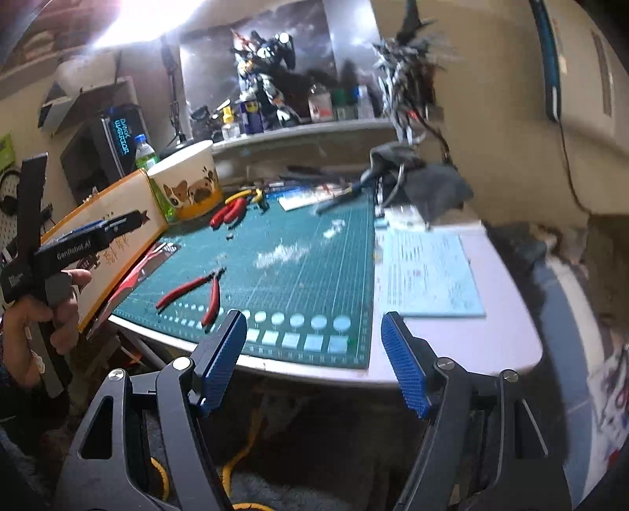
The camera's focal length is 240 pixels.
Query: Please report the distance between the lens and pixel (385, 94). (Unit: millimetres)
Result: Around 362 millimetres.
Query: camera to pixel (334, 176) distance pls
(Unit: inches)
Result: Roughly 19.9 inches from the viewpoint.
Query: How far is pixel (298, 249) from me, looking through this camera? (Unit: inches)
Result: 13.7 inches or so.
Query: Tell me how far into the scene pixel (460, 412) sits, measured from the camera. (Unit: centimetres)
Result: About 4.8 centimetres from the camera.
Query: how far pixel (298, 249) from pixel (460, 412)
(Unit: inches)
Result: Around 12.2 inches.
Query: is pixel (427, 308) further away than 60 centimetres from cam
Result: no
